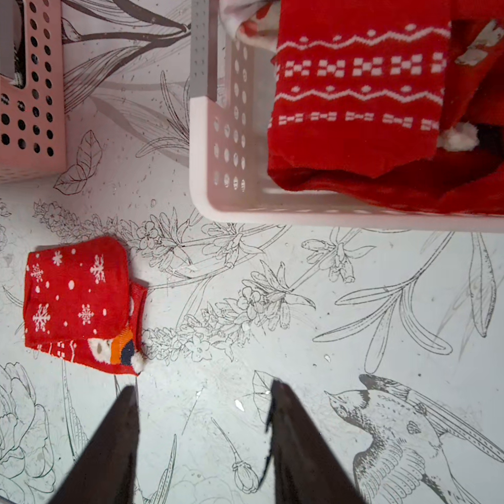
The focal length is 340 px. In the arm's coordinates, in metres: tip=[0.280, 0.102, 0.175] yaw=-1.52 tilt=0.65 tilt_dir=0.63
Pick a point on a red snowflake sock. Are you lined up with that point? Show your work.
Red snowflake sock: pixel (85, 302)
Where the gripper would land if lowered straight down: (293, 302)
Error right in the image ≈ -0.176 m
Error up in the image ≈ -0.011 m
Image right, in the arm's axes = (cos(yaw), sin(yaw)) = (cos(-1.52), sin(-1.52)) = (0.051, -0.999)
Image up, in the arm's axes = (-sin(yaw), cos(yaw)) = (0.999, 0.051)
Move = error right · image right + error up · image up = -0.176 · (0.051, -0.999) + (-0.011) · (0.999, 0.051) = (-0.020, 0.175) m
New position = tip + move = (0.280, 0.102) + (-0.020, 0.175) = (0.260, 0.277) m
Length of the move = √((-0.020)² + 0.175²) = 0.176 m
Lined up (within 0.02 m)? 0.176 ≥ 0.02, so no
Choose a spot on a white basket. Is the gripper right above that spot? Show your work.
White basket: pixel (234, 189)
Where the gripper would land if lowered straight down: (293, 302)
Error right in the image ≈ -0.030 m
Error up in the image ≈ 0.073 m
Image right, in the arm's axes = (cos(yaw), sin(yaw)) = (cos(-1.52), sin(-1.52)) = (0.051, -0.999)
Image up, in the arm's axes = (-sin(yaw), cos(yaw)) = (0.999, 0.051)
Move = error right · image right + error up · image up = -0.030 · (0.051, -0.999) + 0.073 · (0.999, 0.051) = (0.071, 0.034) m
New position = tip + move = (0.280, 0.102) + (0.071, 0.034) = (0.351, 0.136) m
Length of the move = √(0.071² + 0.034²) = 0.079 m
Lined up (within 0.02 m)? 0.079 ≥ 0.02, so no
